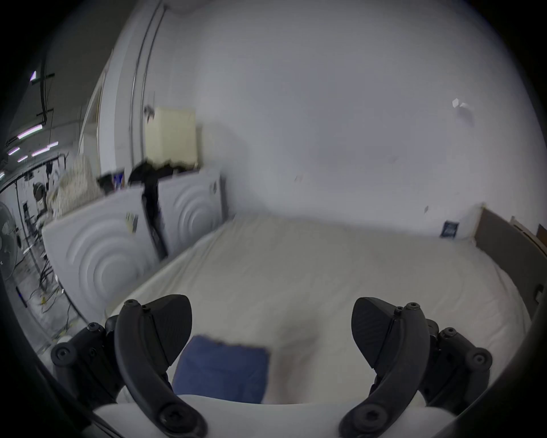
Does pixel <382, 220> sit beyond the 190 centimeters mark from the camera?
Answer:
no
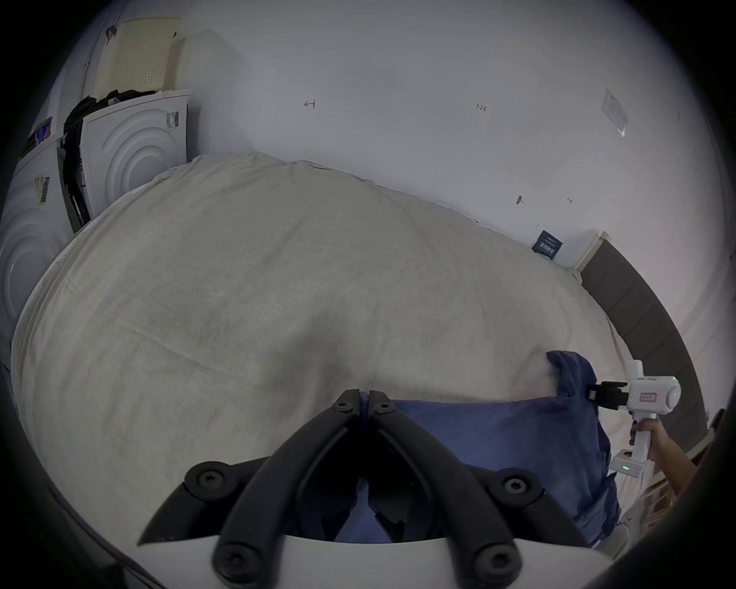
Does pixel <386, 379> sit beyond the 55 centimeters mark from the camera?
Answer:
no
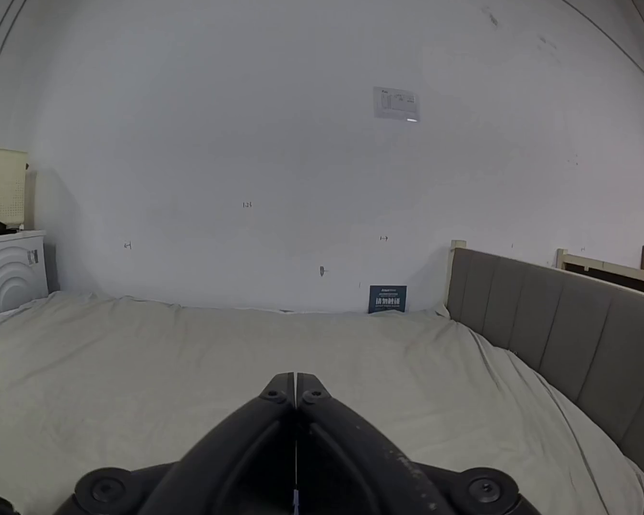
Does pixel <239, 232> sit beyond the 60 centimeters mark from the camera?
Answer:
yes
